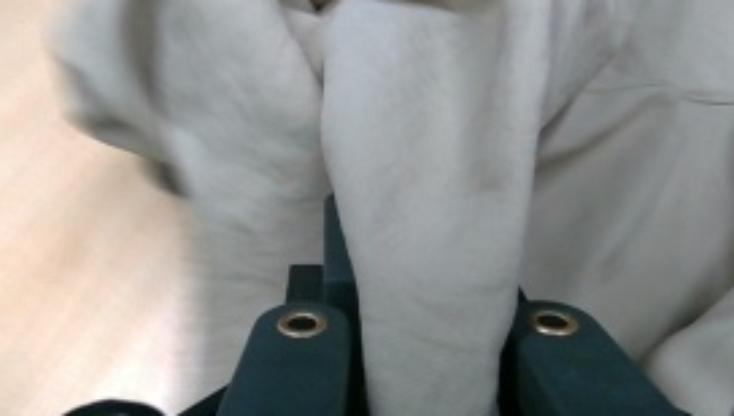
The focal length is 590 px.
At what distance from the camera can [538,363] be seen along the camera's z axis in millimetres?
71

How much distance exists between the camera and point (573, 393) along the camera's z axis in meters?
0.064

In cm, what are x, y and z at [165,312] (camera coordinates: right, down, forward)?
(-7.7, 4.0, 21.9)

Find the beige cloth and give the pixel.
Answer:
(427, 371)

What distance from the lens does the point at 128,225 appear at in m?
0.247

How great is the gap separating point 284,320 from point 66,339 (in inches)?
7.03

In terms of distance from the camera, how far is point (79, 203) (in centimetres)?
25.9

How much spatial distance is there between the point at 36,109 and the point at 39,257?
0.097 meters

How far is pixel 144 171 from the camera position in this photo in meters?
0.263

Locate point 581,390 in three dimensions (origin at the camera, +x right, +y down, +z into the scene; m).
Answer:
(0.024, 0.021, 0.065)

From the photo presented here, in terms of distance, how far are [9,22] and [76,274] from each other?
0.204 metres

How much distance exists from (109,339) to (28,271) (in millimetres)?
56

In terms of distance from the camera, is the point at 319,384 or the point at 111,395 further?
the point at 111,395

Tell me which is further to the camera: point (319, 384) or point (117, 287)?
point (117, 287)

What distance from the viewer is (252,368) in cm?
6.9

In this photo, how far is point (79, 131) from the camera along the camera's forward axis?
0.285 metres

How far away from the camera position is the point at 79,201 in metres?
0.259

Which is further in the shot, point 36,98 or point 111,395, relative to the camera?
point 36,98
